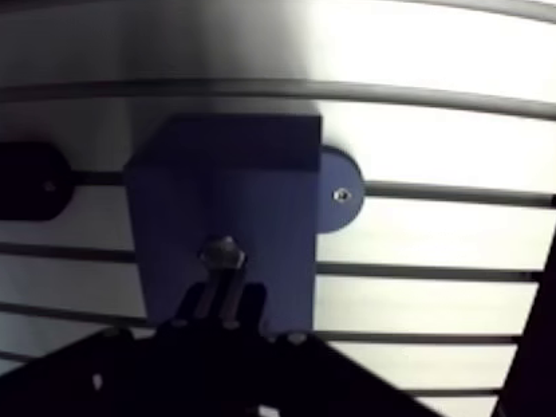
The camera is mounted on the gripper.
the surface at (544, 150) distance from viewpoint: 9.3 inches
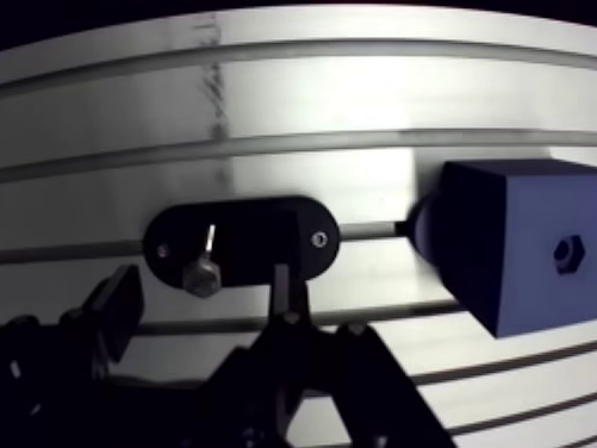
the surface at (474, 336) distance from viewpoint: 10.5 inches
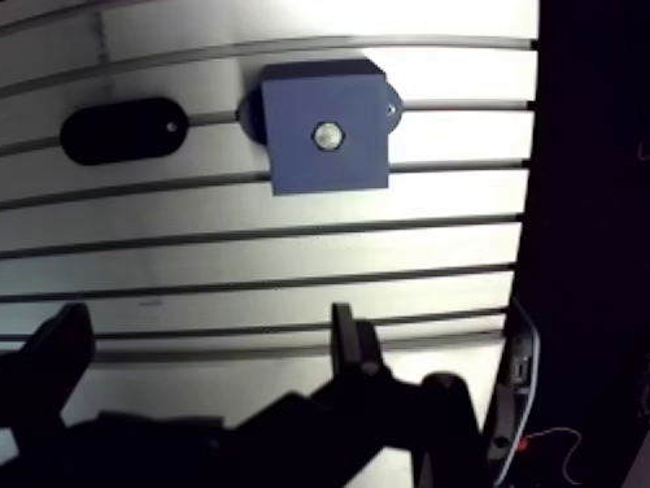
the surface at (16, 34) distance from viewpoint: 12.0 inches
